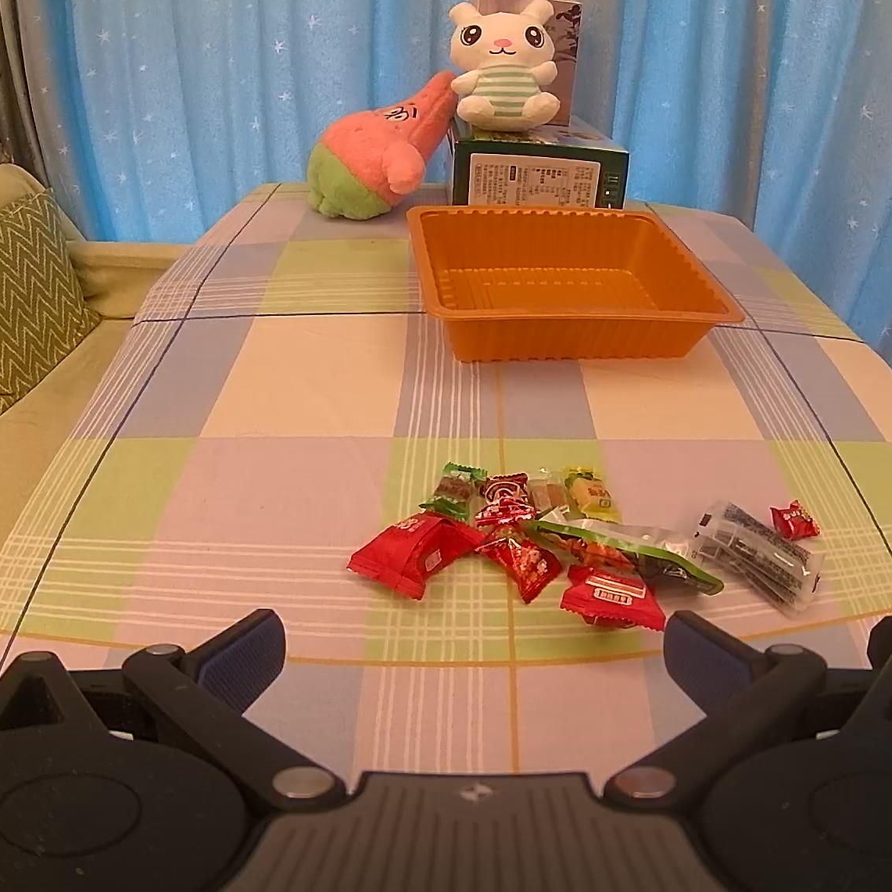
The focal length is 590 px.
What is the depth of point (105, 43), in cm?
82.4
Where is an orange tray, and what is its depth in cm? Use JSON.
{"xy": [518, 284], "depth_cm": 57.6}
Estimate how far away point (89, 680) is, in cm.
8.1
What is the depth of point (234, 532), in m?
0.34
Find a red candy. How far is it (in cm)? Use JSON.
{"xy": [792, 520], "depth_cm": 35.1}
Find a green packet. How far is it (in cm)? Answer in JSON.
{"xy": [653, 552], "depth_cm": 31.0}
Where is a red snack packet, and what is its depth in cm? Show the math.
Position in the image: (413, 548)
Opposite edges: (392, 526), (435, 572)
Size in the image = sqrt((435 - 392)^2 + (572 - 526)^2) = 63 px
Real size ≈ 3.5 cm
Distance = focal length * real size / size in the image = 590 * 3.5 / 63 = 32.8 cm
